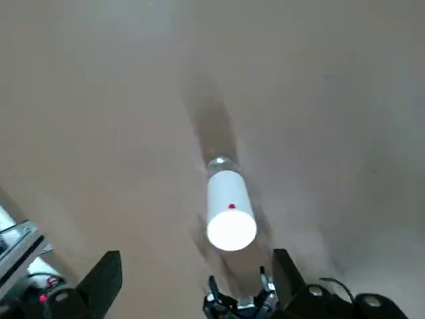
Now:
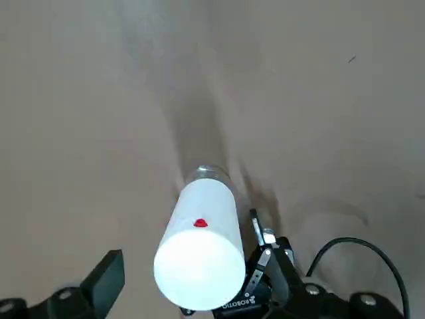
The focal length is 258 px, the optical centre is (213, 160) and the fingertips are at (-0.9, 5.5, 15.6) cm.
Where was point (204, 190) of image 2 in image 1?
[227, 180]
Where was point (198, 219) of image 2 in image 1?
[230, 204]
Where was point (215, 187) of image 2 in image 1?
[233, 177]
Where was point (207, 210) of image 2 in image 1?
[233, 196]
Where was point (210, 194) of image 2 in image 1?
[231, 183]
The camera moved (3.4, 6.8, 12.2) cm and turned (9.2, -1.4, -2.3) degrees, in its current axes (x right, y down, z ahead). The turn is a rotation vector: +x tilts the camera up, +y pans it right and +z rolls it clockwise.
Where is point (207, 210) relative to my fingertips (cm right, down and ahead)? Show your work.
Same point in image 1: (233, 196)
Lens distortion: small
With the camera's turn undone = (233, 196) rotated by (-9.2, 1.4, 2.3) degrees = (238, 241)
Shift in x = 238 - 207 = 31 px
Pixels from centre = 238 - 213 = 25 px
Depth = (focal length * move right - pixels from centre * move ahead) / shift = (258 * 3.4 - 25 * 12.2) / 31 = (877.2 - 305) / 31 = 572.2 / 31 = 18.5 cm
Right of the camera = (x - centre x) * depth / focal length = (207 - 213) * 18.5 / 258 = -0.4 cm
Down from the camera = (y - centre y) * depth / focal length = (210 - 160) * 18.5 / 258 = 3.6 cm
From the fingertips = (right, down, depth) - fingertips = (-0.4, 3.6, 18.5) - (-0.9, 5.5, 15.6) = (0.5, -1.9, 2.9) cm
Is that point where the fingertips would close? no
